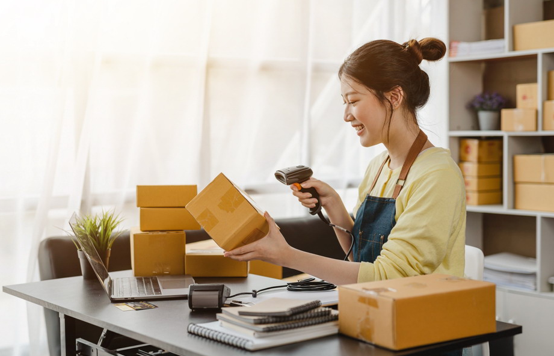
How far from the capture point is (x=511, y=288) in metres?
3.65

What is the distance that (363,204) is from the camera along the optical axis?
209 centimetres

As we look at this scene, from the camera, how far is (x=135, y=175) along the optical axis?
3.19m

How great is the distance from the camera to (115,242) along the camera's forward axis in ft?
9.20

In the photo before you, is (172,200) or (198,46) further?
(198,46)

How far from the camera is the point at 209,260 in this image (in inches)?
86.4

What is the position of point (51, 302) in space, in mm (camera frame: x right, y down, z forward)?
(-647, 356, 1856)

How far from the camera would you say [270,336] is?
1364 millimetres

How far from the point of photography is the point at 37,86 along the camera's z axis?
9.37 feet

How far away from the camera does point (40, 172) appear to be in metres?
2.87

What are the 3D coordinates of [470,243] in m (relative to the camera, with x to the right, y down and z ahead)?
(1.23, 0.42, 4.12)

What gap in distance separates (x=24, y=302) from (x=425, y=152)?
6.27 ft

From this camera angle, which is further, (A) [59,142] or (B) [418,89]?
(A) [59,142]

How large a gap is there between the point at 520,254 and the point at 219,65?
218cm

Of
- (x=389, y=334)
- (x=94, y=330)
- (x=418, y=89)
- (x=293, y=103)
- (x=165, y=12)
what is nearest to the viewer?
(x=389, y=334)

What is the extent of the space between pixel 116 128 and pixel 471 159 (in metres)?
2.09

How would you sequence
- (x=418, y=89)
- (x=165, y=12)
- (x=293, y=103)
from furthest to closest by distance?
(x=293, y=103) → (x=165, y=12) → (x=418, y=89)

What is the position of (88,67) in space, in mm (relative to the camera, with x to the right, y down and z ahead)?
(-871, -512, 2994)

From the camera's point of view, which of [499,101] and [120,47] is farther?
[499,101]

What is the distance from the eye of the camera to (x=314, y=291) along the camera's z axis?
1832mm

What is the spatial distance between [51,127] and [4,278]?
687 mm

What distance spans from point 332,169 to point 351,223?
6.24 feet

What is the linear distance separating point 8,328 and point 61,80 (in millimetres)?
1113
